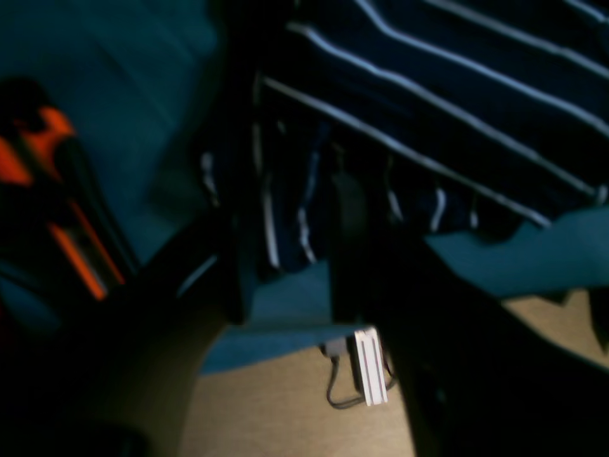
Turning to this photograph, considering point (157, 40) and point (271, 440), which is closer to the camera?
point (157, 40)

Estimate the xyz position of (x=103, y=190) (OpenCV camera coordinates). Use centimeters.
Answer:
(-10.9, -2.0, 18.8)

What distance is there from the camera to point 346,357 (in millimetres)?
1037

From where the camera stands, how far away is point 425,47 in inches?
7.18

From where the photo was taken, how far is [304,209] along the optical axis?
0.601 feet

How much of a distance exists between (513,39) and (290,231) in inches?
6.19

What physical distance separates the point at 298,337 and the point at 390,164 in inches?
4.56

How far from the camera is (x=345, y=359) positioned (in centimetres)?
103.7

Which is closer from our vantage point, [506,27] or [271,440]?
[506,27]

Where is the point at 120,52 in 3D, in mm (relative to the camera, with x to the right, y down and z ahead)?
(-98, -94, 184)

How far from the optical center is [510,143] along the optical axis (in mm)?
192

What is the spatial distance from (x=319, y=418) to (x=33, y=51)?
43.82 inches

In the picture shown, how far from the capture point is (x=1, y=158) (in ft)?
0.554

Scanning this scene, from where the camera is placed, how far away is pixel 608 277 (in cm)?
21.9

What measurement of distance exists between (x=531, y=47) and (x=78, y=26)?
241mm

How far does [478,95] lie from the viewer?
18.5 centimetres

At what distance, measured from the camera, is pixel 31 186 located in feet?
0.564

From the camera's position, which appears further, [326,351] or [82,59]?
[326,351]

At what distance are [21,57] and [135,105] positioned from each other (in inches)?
2.43

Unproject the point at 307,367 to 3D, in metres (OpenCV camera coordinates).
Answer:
(0.010, 0.420, 1.033)

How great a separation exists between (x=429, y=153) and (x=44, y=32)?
0.216 meters
